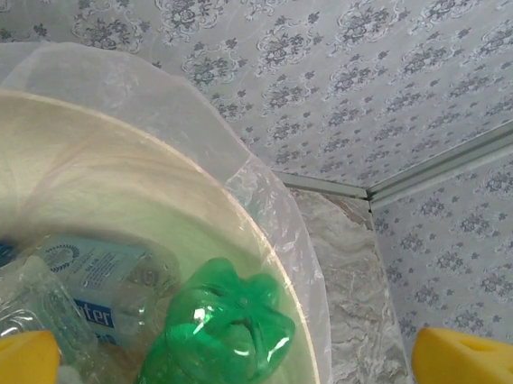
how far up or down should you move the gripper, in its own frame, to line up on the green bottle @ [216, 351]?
0.049m down
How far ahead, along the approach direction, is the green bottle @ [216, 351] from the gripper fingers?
0.046m
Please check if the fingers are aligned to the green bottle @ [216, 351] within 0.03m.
no
